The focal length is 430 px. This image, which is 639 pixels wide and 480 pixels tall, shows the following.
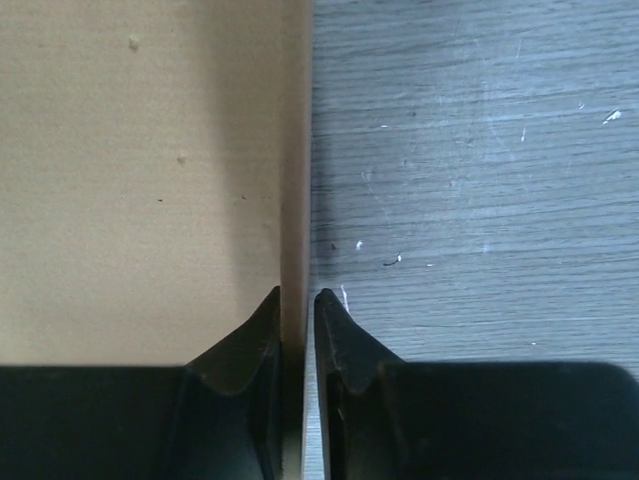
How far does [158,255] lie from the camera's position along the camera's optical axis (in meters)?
0.154

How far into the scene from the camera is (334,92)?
5.06 inches

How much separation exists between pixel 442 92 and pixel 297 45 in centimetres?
4.5

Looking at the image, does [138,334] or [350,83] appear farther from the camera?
[138,334]

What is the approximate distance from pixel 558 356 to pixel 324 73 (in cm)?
13.8

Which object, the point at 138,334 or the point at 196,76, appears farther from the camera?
the point at 138,334

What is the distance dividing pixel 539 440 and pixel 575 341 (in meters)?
0.160

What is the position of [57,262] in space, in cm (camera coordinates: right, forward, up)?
(-9.7, 15.7, -0.8)

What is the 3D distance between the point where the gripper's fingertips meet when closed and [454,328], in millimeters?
61

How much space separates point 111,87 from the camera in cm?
12.9

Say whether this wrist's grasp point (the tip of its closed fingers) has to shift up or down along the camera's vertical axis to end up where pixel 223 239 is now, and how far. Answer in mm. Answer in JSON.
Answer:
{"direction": "up", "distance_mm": 20}

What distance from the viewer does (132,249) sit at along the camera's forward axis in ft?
0.502

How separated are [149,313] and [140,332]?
0.42 inches

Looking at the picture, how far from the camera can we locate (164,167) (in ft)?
0.457

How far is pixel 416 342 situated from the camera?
0.168 metres

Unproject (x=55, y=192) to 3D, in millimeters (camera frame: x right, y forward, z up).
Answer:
(-90, 144, 16)

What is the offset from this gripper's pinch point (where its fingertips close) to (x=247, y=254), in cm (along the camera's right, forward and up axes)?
(-1.9, 0.4, 1.5)

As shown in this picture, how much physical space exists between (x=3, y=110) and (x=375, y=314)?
142 millimetres

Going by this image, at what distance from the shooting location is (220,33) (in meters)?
0.122

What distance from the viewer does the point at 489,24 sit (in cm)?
12.0

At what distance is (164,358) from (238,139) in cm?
9.7

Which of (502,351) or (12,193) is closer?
(12,193)

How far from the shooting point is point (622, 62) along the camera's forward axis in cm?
12.3

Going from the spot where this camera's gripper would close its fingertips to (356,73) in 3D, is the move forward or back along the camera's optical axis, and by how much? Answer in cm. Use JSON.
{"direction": "back", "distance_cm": 2.3}

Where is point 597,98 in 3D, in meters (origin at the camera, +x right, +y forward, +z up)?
(0.081, 0.128, 0.041)
